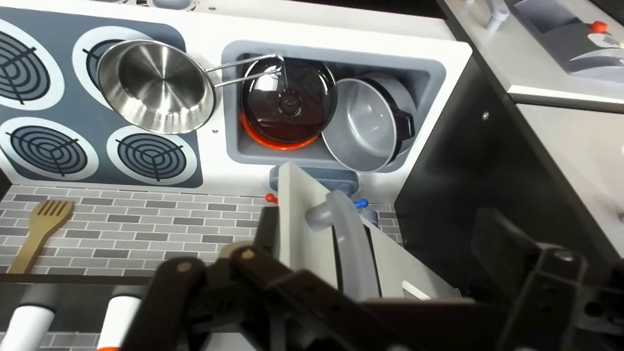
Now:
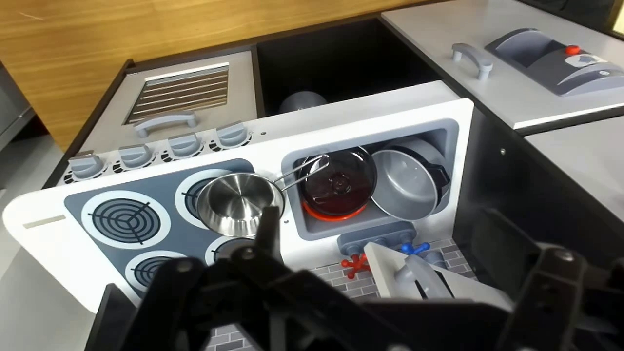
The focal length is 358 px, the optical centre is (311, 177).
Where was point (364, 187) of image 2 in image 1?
[317, 118]
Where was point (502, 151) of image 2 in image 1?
[484, 115]
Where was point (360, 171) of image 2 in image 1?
[317, 99]
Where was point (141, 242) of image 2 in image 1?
[22, 101]
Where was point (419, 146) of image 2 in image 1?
[394, 87]
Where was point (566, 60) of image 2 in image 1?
[589, 36]
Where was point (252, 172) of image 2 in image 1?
[182, 50]
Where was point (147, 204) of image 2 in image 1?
[32, 49]
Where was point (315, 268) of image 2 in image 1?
[238, 196]
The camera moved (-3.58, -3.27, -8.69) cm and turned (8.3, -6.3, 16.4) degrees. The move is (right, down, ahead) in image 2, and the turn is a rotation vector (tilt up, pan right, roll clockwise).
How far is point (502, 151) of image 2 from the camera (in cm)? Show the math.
Same point in image 1: (484, 115)
Lens distortion: small
Without the rotation = (484, 115) rotated by (-8.3, 6.3, -16.4) degrees = (511, 111)
Disparity in y = 111 − 151 = -40 px
Pixels from centre = 111 − 177 = -66 px
Depth = (focal length × move down − pixels from centre × move ahead) ÷ disparity = (358 × (-3.27) − (-66) × (-8.69)) ÷ (-40) = (-1170.66 − 573.54) ÷ (-40) = -1744.2 ÷ (-40) = 43.6 cm
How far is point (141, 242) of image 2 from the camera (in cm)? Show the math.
Same point in image 1: (22, 101)
Lens distortion: small
Without the rotation = (22, 101) rotated by (-8.3, 6.3, -16.4) degrees = (81, 229)
Disparity in x = 81 − 141 = -60 px
Pixels from centre = 81 − 311 = -230 px
Depth = (focal length × move right − pixels from centre × move ahead) ÷ disparity = (358 × (-3.58) − (-230) × (-8.69)) ÷ (-60) = (-1281.64 − 1998.7) ÷ (-60) = -3280.34 ÷ (-60) = 54.7 cm
